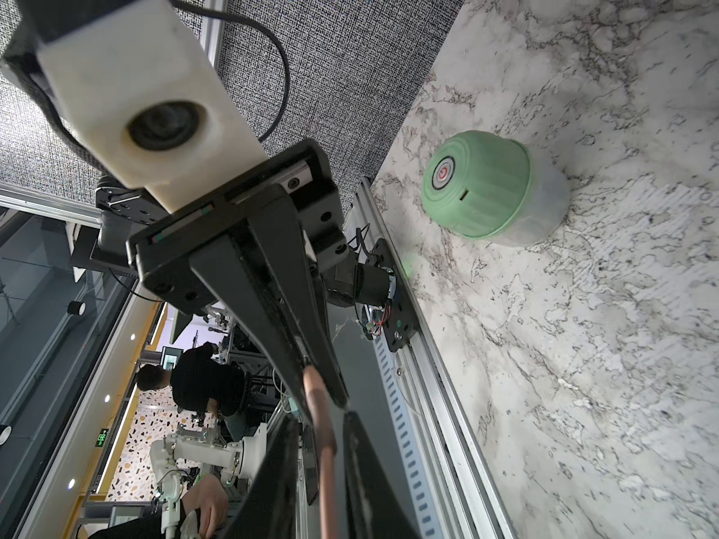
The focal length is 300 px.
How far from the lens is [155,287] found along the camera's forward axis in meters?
0.127

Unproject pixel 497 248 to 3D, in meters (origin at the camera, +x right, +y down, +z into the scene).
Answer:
(0.156, -0.024, 0.372)

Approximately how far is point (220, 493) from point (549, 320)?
3.345ft

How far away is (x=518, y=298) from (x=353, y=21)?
543 mm

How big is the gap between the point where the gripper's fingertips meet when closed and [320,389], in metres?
0.022

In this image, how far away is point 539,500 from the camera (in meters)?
0.282

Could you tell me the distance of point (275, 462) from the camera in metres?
0.070

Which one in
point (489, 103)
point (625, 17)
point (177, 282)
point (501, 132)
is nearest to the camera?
point (177, 282)

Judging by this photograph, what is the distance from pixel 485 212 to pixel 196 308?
0.242 meters

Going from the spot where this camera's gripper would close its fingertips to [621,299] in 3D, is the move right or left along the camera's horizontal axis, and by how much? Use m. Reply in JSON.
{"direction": "right", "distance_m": 0.211}

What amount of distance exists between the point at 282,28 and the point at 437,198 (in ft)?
1.580

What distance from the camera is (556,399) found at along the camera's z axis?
287 mm

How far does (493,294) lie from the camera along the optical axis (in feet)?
1.193

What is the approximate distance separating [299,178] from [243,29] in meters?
0.561

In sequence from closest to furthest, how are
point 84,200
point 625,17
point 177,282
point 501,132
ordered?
point 177,282, point 625,17, point 501,132, point 84,200

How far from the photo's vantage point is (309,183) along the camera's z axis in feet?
0.482

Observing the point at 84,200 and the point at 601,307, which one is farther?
the point at 84,200

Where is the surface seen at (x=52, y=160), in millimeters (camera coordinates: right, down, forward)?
(-685, -227, 579)

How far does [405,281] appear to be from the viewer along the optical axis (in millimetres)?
523

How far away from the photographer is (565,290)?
0.976ft

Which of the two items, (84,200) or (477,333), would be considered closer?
(477,333)

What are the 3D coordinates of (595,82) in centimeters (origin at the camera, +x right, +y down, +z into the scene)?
(22.1, -16.6, 31.4)

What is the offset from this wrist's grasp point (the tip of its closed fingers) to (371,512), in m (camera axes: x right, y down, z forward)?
(0.014, -0.003, -0.033)

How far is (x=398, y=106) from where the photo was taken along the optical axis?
675mm

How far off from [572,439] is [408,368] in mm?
222

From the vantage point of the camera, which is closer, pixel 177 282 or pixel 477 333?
pixel 177 282

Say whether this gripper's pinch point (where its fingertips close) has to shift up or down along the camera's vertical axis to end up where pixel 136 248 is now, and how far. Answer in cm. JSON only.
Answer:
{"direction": "up", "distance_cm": 5.7}
